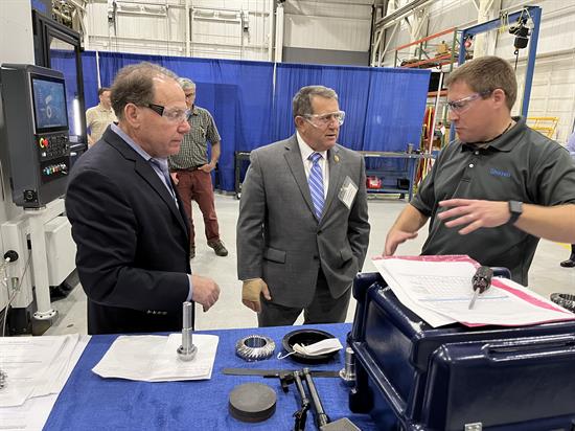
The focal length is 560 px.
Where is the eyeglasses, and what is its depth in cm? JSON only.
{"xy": [170, 114], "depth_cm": 181.8}
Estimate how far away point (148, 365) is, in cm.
163.3
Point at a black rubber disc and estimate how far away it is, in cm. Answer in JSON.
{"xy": [252, 402], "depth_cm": 147.4}
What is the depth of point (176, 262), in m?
1.90
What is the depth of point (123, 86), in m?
1.78
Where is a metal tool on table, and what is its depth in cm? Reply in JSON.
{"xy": [277, 372], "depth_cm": 161.6}
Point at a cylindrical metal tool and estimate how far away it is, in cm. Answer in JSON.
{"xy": [316, 400], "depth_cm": 147.6}
